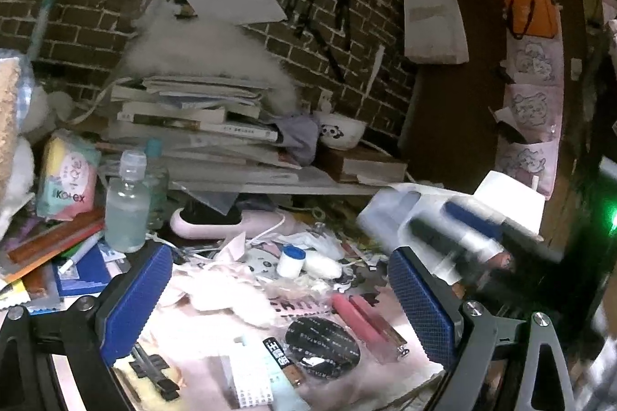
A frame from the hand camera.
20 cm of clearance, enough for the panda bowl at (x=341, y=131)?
yep

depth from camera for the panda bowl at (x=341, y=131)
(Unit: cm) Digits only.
49.9

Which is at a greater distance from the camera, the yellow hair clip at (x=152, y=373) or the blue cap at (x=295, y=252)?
blue cap

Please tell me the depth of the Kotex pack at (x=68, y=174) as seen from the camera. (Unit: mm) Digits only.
240

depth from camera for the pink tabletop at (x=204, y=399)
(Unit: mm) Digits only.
133

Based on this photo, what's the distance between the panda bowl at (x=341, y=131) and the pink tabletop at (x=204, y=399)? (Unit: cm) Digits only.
45.8

